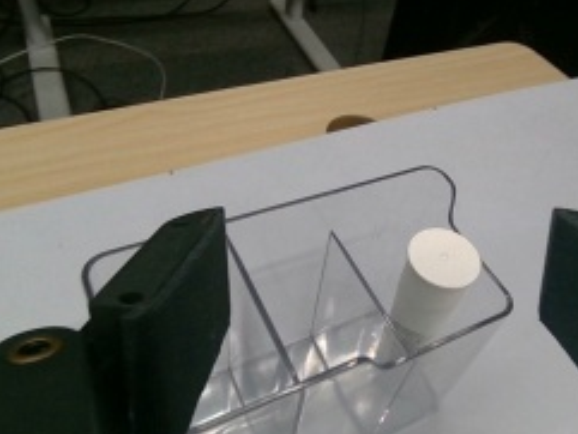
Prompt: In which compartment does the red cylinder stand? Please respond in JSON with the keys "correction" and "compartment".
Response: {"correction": "The cylinder is white, not red.", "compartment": "rightmost"}

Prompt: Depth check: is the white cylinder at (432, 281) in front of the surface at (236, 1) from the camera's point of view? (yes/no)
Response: yes

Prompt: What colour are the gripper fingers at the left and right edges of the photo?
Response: The gripper fingers are black.

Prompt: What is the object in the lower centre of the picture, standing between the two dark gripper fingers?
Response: A transparent divided container

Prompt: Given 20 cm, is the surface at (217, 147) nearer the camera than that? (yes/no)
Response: no

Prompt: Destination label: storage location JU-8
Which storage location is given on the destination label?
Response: The storage location given on the label is JU-8.

